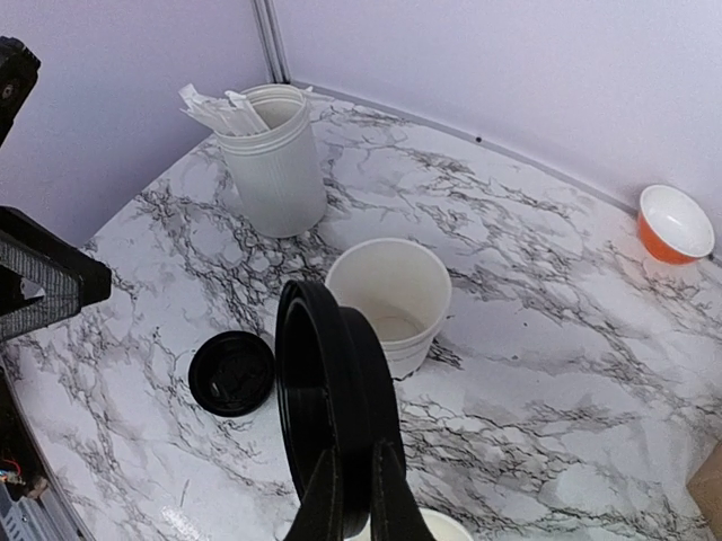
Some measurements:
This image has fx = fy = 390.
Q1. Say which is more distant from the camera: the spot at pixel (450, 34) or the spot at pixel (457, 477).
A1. The spot at pixel (450, 34).

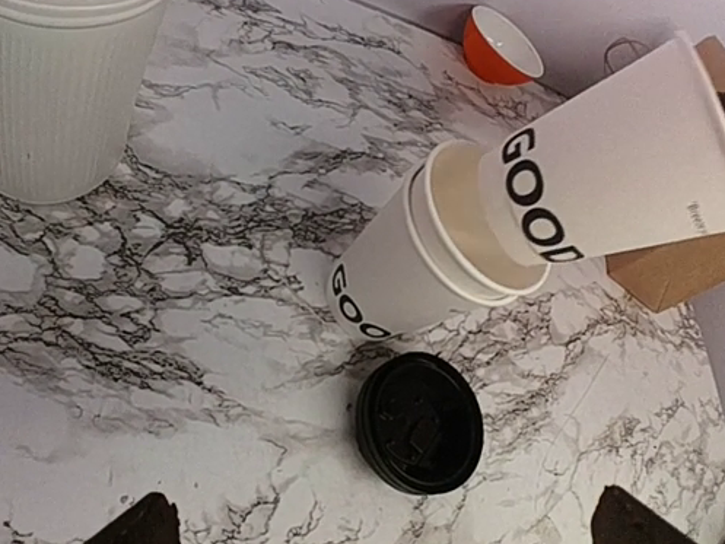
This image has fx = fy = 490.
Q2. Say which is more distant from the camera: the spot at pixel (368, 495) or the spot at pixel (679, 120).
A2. The spot at pixel (368, 495).

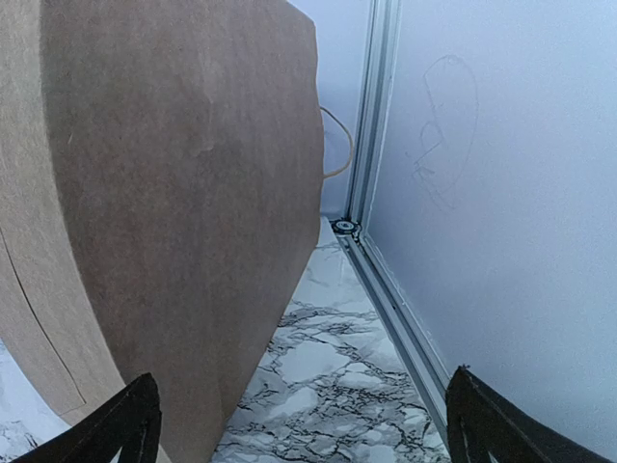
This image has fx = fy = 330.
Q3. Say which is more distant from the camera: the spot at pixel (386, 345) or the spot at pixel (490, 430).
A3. The spot at pixel (386, 345).

